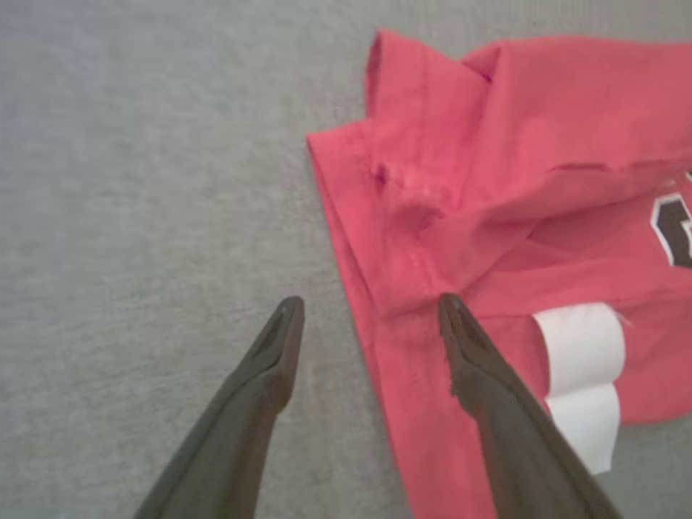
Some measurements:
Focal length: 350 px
Tell me the distance from the viewpoint to the spot at x=442, y=114.

~12.2cm.

Checking: how far is the red hem at pixel x=399, y=316 from my camera right now?

~11.3cm.

whats closer to the camera the spot at x=63, y=354 or the spot at x=682, y=435

The spot at x=63, y=354.

